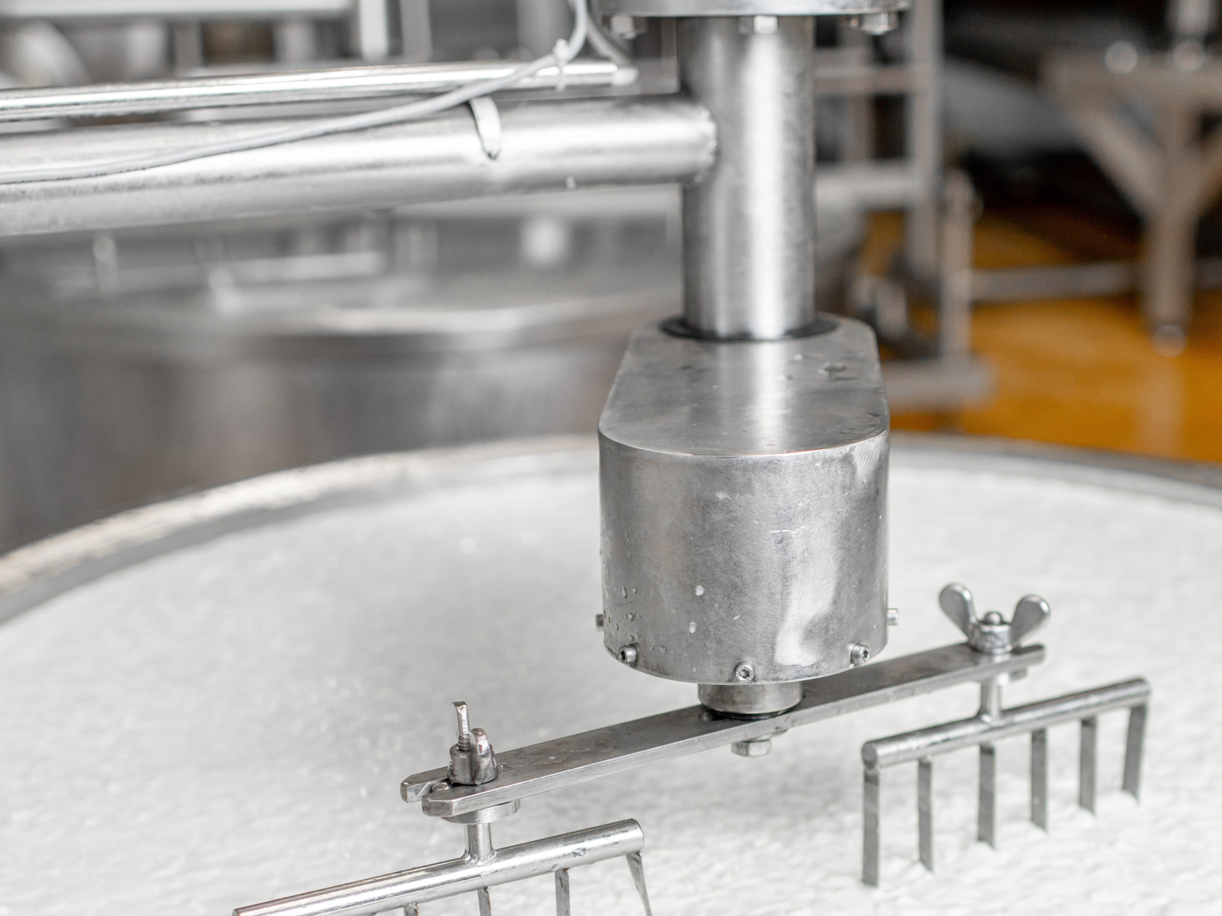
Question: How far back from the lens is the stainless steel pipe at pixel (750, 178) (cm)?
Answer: 182.0 centimetres

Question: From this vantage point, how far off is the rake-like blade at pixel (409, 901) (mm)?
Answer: 1665 millimetres

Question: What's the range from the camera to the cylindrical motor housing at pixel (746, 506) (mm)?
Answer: 1627 millimetres

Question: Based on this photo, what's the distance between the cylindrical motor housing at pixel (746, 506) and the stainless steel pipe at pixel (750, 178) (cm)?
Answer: 31.0 centimetres

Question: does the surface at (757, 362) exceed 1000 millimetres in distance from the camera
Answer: Yes

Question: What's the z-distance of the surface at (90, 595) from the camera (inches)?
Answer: 96.3 inches

